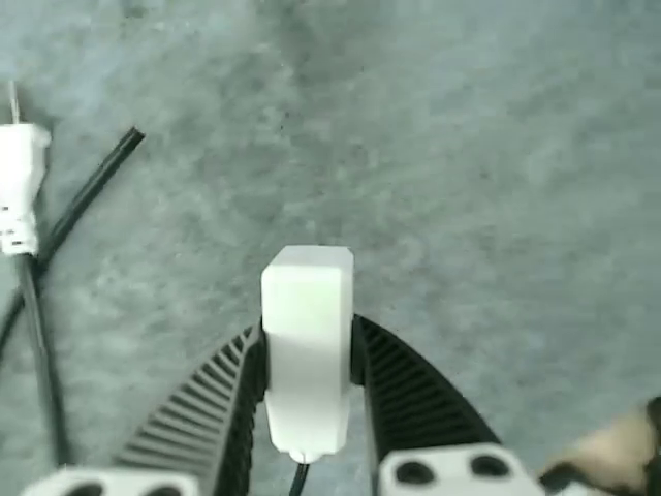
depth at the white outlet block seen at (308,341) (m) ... 0.12
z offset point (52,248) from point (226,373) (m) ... 0.06
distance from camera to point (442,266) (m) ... 0.17
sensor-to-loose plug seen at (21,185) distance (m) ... 0.15
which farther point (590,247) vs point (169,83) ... point (590,247)
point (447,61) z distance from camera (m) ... 0.17
